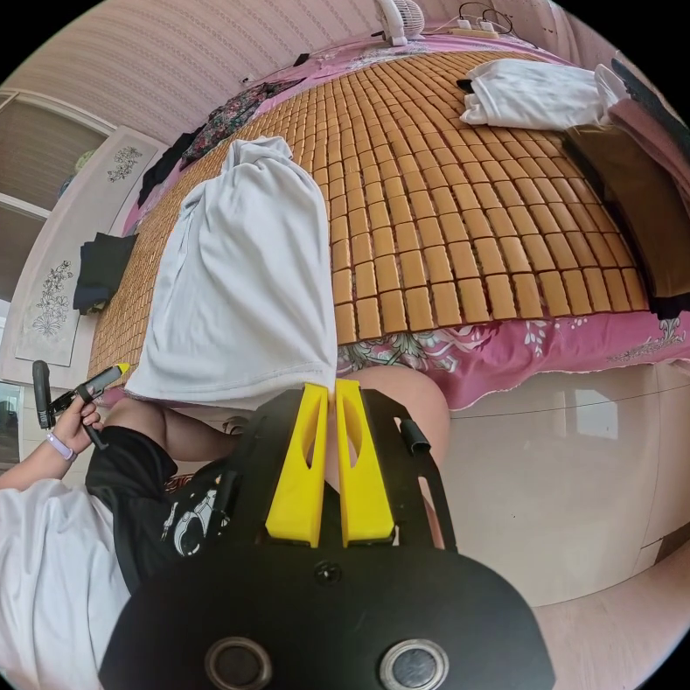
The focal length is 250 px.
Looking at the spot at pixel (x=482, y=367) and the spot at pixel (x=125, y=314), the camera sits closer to the spot at pixel (x=482, y=367).
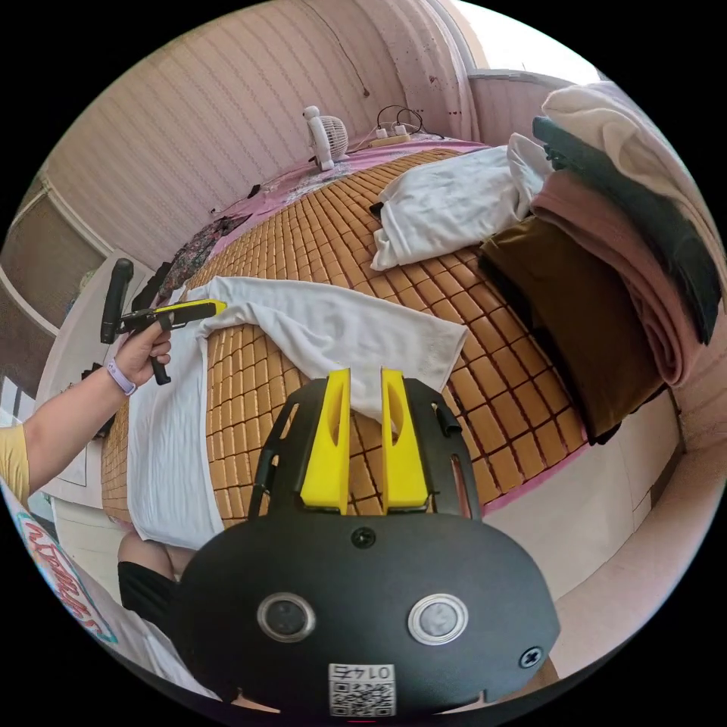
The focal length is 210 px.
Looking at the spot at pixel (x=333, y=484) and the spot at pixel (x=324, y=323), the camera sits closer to the spot at pixel (x=333, y=484).
